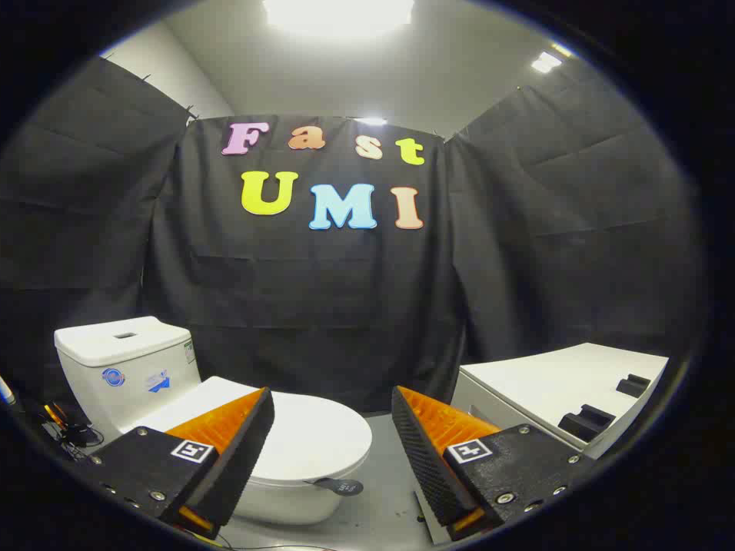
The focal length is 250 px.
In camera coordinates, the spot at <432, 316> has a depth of 1.35 metres.
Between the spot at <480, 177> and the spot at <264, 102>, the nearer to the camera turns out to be the spot at <480, 177>.
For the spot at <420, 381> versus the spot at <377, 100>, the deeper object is the spot at <377, 100>.
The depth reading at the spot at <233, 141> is 1.19 metres.
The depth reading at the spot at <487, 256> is 1.17 metres.
